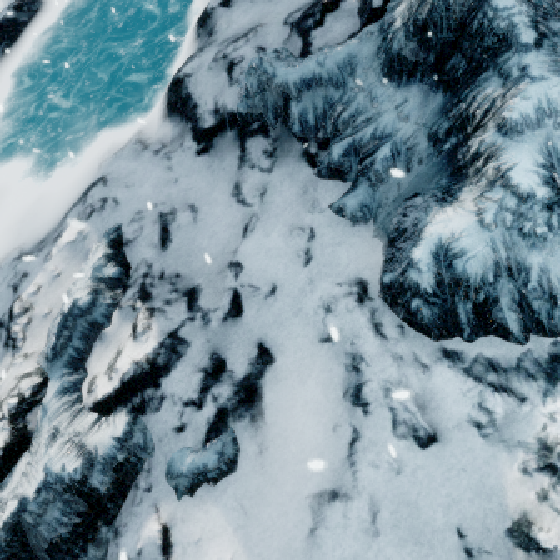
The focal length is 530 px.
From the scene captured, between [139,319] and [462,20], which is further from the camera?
[139,319]

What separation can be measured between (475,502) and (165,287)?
2.65m

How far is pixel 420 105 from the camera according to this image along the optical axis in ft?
12.0

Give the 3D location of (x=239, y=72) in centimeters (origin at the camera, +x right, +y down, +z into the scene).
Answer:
(-38, -198, 484)

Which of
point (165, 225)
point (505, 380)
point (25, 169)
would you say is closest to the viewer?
point (505, 380)

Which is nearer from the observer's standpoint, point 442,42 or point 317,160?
point 442,42

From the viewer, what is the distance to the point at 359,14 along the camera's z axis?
4174 millimetres

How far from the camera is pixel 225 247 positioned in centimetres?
440

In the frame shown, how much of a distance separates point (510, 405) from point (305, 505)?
4.42ft

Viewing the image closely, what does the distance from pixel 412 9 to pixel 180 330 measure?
2855mm

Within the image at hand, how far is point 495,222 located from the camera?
305cm

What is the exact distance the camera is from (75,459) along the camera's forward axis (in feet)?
12.8

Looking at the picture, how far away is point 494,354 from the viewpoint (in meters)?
3.17

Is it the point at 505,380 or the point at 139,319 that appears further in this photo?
the point at 139,319

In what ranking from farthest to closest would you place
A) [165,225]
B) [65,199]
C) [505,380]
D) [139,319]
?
[65,199] > [165,225] > [139,319] > [505,380]

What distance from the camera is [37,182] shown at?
642 cm

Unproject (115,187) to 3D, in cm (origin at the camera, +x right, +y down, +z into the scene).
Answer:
(-164, -96, 534)

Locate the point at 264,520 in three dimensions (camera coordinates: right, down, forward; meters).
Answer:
(-0.08, 1.43, 3.49)

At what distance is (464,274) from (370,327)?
749mm

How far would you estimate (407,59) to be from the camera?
3636 mm

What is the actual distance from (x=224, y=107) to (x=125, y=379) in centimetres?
252

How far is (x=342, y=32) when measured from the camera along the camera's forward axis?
4.22 m

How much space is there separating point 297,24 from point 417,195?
2.17 m
